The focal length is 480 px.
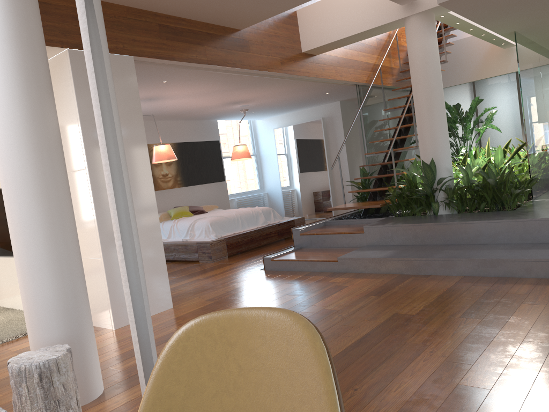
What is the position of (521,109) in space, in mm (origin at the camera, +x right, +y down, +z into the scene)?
(4444, -1729, 8540)

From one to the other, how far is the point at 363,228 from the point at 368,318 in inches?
89.3

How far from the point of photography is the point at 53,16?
12.0ft

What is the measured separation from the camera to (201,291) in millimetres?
4824

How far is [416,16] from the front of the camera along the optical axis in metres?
5.17

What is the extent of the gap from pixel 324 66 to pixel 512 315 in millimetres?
4492

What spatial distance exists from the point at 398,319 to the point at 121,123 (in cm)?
273

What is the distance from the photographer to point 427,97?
17.1ft

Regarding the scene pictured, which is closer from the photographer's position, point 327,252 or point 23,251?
point 23,251

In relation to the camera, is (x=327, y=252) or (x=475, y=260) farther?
(x=327, y=252)

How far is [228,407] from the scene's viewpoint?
1.13 meters

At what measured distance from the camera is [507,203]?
15.8 ft

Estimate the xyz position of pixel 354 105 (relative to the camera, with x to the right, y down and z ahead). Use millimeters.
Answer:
(1690, -2119, 10023)

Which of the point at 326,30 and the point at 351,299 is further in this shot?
the point at 326,30

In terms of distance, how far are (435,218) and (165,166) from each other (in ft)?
17.6

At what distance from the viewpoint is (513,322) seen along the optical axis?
2834mm

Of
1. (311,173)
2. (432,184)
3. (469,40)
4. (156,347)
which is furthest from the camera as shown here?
(311,173)

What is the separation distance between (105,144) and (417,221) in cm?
366

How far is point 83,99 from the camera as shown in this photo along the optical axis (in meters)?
3.80

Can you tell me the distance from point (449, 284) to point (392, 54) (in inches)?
216

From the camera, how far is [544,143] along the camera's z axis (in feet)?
20.0

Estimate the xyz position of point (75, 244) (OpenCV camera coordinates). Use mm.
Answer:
(-1079, 211, 2583)

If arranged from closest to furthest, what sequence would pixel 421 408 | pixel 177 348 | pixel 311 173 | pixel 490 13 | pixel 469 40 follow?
pixel 177 348
pixel 421 408
pixel 490 13
pixel 469 40
pixel 311 173
